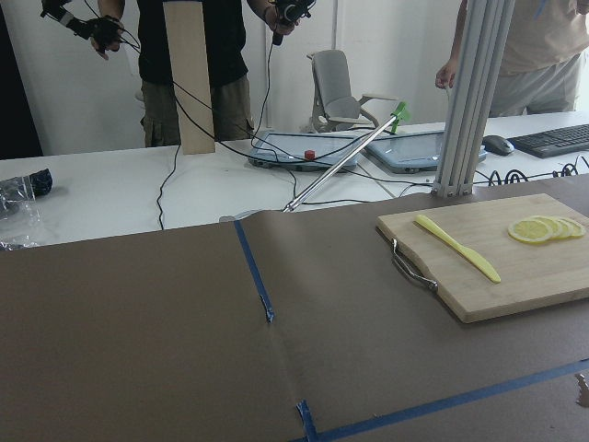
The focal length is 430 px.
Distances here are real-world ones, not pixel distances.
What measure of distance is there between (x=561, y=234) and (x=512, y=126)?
1.085m

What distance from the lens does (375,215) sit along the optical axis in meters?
0.730

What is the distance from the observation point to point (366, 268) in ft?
1.940

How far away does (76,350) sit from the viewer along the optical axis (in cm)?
46.0

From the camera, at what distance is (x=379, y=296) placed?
0.538 meters

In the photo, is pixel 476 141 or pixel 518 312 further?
pixel 476 141

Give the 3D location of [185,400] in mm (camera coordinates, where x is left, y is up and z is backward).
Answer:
(103, -166, -403)

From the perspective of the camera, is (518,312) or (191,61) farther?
(191,61)

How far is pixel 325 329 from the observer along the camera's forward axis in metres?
0.485

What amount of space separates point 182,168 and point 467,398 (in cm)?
100.0

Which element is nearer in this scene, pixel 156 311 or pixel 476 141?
pixel 156 311

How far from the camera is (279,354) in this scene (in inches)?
17.85

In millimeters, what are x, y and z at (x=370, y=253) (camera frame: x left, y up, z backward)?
(-110, -44, -624)

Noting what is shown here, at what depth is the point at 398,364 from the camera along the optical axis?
17.27 inches

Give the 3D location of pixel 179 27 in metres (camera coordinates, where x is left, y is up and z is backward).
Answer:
(0.295, 0.499, -1.088)

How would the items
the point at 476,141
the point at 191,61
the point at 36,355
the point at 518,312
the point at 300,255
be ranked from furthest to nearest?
the point at 191,61
the point at 476,141
the point at 300,255
the point at 518,312
the point at 36,355

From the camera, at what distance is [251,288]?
1.818ft

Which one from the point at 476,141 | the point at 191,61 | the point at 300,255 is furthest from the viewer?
the point at 191,61

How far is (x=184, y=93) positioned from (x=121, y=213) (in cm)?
38.9

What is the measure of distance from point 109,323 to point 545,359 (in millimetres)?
479

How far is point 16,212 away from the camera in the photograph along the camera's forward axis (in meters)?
0.906

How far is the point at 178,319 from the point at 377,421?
0.828 ft

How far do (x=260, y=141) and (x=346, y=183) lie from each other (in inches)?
14.07
